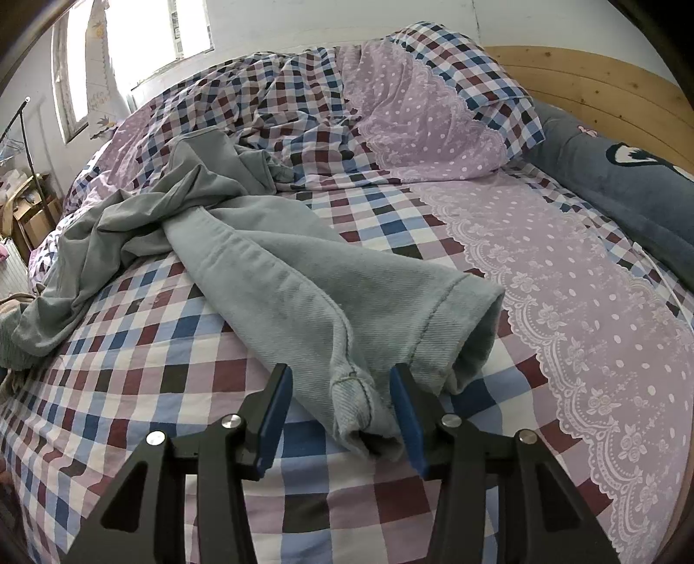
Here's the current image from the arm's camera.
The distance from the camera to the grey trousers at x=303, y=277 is 16 centimetres.
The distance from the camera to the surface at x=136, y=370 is 17 centimetres.
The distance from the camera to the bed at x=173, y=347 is 19 centimetres.
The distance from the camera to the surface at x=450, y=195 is 33 centimetres.
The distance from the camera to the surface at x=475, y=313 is 12 centimetres.
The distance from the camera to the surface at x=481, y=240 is 25 centimetres.
